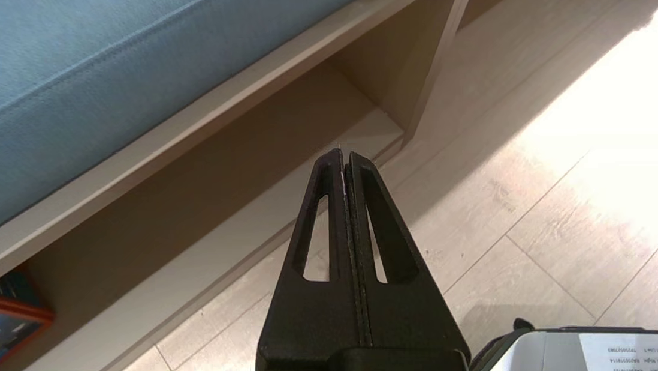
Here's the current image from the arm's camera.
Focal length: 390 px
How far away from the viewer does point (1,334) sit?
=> 50.7 centimetres
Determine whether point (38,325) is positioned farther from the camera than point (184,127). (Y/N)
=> Y
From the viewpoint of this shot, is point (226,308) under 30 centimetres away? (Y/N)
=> N
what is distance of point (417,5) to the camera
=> 52.1 centimetres
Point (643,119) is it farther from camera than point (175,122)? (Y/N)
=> Y
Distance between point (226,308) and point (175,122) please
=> 43.7 centimetres
